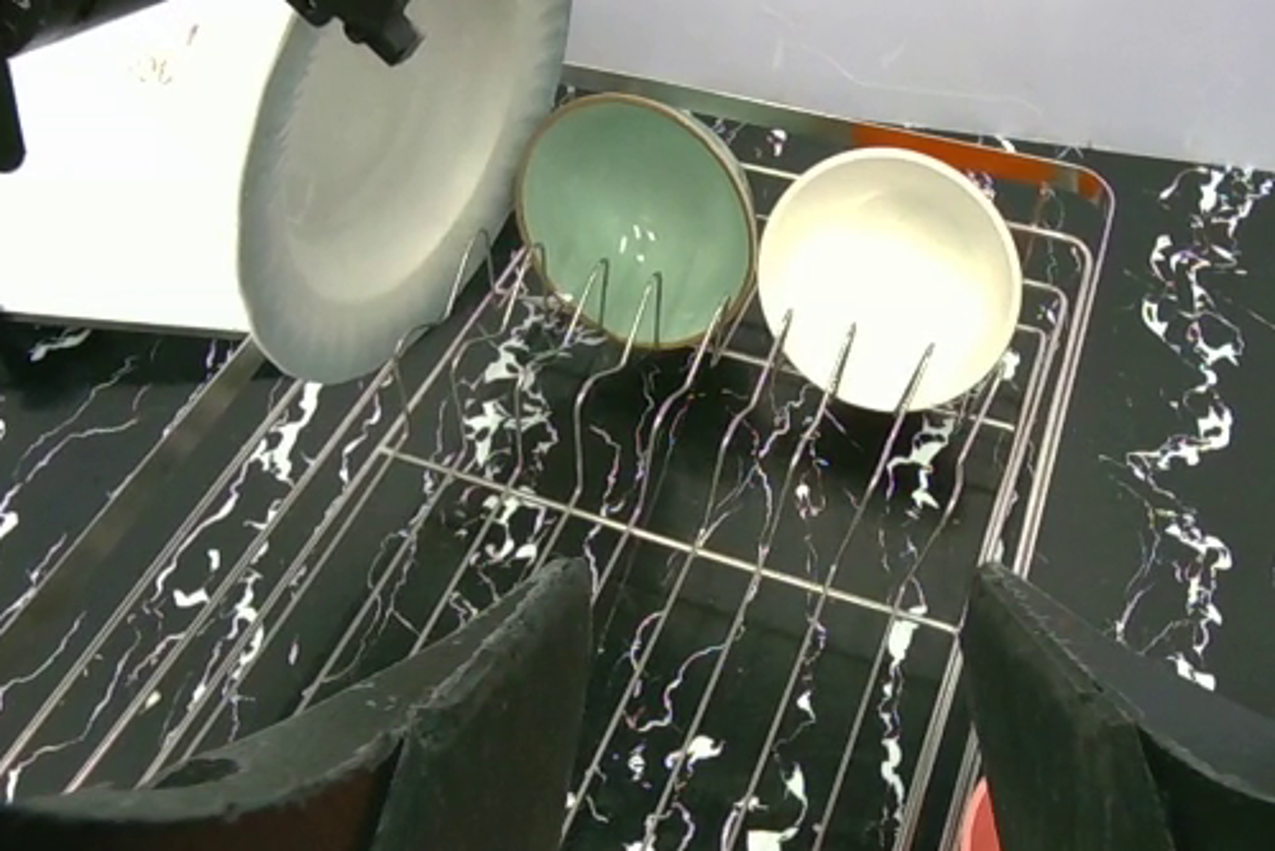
In an unaltered print of this photo, which half, right or left, should you tell a friend to check for the part of the plate at x=379, y=169? left
If x were measured leftward from the right edge, which of the plate at x=379, y=169 and the image centre would have the higher x, the object or the centre? the object
Sliding the cream bowl at x=885, y=251 straight sideways out of the frame, which way is the shorter trip, right or left? right
